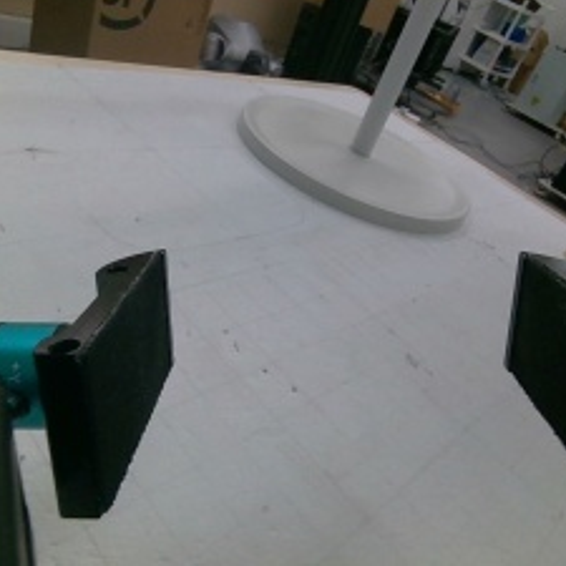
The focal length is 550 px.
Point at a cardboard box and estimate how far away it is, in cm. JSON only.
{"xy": [122, 11], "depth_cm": 166.5}
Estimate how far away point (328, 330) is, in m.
0.265
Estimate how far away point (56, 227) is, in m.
0.253
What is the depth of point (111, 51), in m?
1.716
